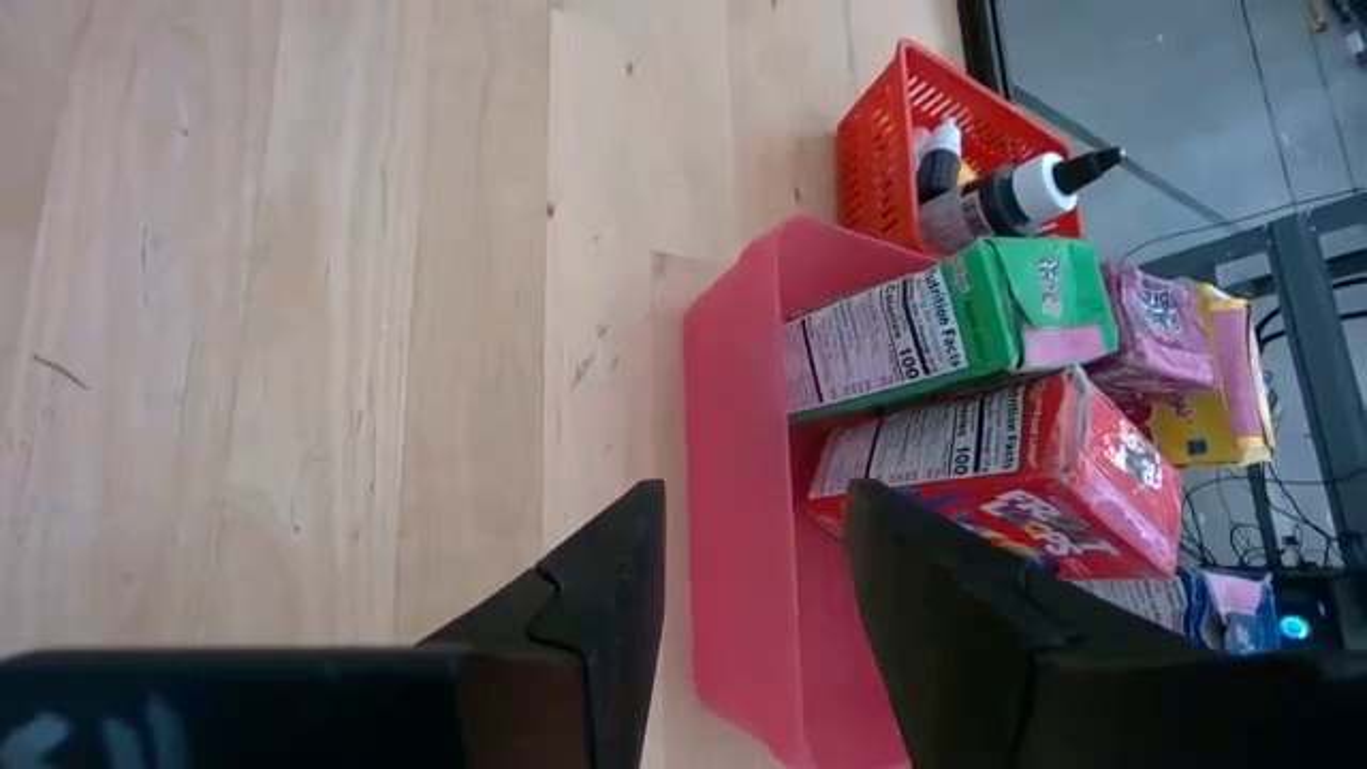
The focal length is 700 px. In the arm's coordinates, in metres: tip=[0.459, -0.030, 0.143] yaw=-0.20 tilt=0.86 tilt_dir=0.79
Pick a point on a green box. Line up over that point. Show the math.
Green box: pixel (943, 332)
Where the gripper would land: (484, 563)
Offset right in the picture ≈ 0.107 m
Offset up in the picture ≈ 0.069 m
Picture right, in the arm's axes = (cos(yaw), sin(yaw)) = (cos(-0.20), sin(-0.20)) = (0.980, -0.199)
Picture up, in the arm's axes = (-sin(yaw), cos(yaw)) = (0.199, 0.980)
Move = offset right × picture right + offset up × picture up = 0.107 × (0.980, -0.199) + 0.069 × (0.199, 0.980) = (0.119, 0.046) m
New position = tip + move = (0.459, -0.030) + (0.119, 0.046) = (0.578, 0.016) m
Length of the move = √(0.119² + 0.046²) = 0.128 m
Lined up before moving (within 0.02 m)? 0.128 ≥ 0.02, so no
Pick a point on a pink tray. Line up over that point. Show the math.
Pink tray: pixel (740, 492)
Where the gripper would land: (484, 563)
Offset right in the picture ≈ 0.075 m
Offset up in the picture ≈ 0.024 m
Picture right, in the arm's axes = (cos(yaw), sin(yaw)) = (cos(-0.20), sin(-0.20)) = (0.980, -0.199)
Picture up, in the arm's axes = (-sin(yaw), cos(yaw)) = (0.199, 0.980)
Move = offset right × picture right + offset up × picture up = 0.075 × (0.980, -0.199) + 0.024 × (0.199, 0.980) = (0.078, 0.009) m
New position = tip + move = (0.459, -0.030) + (0.078, 0.009) = (0.537, -0.021) m
Length of the move = √(0.078² + 0.009²) = 0.079 m
Lined up before moving (within 0.02 m)? 0.079 ≥ 0.02, so no
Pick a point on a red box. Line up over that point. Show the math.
Red box: pixel (1002, 462)
Where the gripper would land: (484, 563)
Offset right in the picture ≈ 0.135 m
Offset up in the picture ≈ 0.030 m
Picture right, in the arm's axes = (cos(yaw), sin(yaw)) = (cos(-0.20), sin(-0.20)) = (0.980, -0.199)
Picture up, in the arm's axes = (-sin(yaw), cos(yaw)) = (0.199, 0.980)
Move = offset right × picture right + offset up × picture up = 0.135 × (0.980, -0.199) + 0.030 × (0.199, 0.980) = (0.138, 0.003) m
New position = tip + move = (0.459, -0.030) + (0.138, 0.003) = (0.597, -0.027) m
Length of the move = √(0.138² + 0.003²) = 0.138 m
Lined up before moving (within 0.02 m)? 0.138 ≥ 0.02, so no
